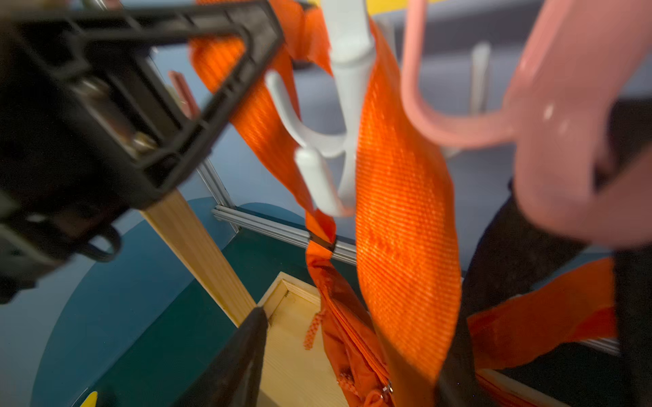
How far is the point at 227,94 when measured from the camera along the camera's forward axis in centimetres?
9.4

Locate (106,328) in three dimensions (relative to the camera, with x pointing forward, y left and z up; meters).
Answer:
(0.552, 0.531, -0.304)

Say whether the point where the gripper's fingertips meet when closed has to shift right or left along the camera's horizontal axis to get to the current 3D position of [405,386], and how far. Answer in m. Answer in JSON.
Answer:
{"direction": "right", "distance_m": 0.025}

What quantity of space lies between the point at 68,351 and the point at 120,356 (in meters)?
0.101

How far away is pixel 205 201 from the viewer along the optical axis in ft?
2.369

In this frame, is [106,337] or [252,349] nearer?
[252,349]

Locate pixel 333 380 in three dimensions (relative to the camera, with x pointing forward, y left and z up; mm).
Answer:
(411, -15, -314)

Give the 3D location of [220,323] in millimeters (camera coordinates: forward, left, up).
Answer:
(558, 256, -297)

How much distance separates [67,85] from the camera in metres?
0.070

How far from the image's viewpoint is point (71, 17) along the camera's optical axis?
67 millimetres

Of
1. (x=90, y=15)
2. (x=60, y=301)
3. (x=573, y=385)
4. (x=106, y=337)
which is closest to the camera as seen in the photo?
(x=90, y=15)

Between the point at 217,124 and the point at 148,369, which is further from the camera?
the point at 148,369

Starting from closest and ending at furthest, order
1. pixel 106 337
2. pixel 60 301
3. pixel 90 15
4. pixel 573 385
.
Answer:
pixel 90 15 < pixel 573 385 < pixel 60 301 < pixel 106 337

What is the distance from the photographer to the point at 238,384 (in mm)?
68

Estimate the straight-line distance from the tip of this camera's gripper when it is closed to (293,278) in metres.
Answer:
0.486

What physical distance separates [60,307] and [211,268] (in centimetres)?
43.7

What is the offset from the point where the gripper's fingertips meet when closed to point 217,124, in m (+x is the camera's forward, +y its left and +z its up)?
(0.002, 0.050, 0.078)

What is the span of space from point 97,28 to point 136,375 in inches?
27.67

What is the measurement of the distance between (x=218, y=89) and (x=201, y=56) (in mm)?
14

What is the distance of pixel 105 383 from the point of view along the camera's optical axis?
1.677 ft

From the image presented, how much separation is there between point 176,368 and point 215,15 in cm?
65.5

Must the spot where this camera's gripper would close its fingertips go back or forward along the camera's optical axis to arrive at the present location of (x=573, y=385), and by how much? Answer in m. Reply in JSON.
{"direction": "forward", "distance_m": 0.237}

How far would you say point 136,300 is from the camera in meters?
0.593

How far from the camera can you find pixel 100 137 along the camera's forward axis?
7.8cm

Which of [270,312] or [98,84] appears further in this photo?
[270,312]

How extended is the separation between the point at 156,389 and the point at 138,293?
0.741 ft

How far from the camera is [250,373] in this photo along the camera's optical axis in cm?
7.9
